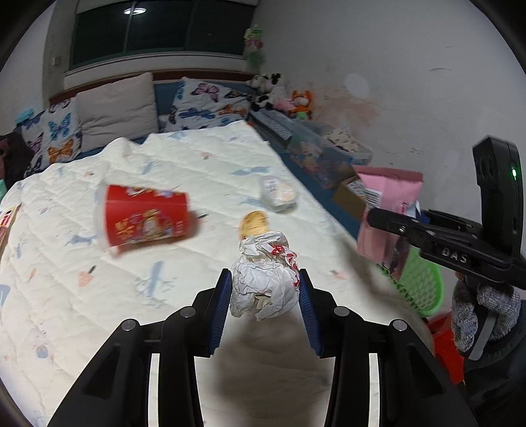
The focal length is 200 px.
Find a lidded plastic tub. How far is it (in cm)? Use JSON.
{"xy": [278, 192], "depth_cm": 33.2}
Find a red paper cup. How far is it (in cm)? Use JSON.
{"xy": [148, 218], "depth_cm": 20.3}
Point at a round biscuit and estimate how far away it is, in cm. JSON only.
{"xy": [253, 223], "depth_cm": 27.8}
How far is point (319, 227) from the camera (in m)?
0.333
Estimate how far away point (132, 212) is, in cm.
19.1
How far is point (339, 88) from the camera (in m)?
1.035
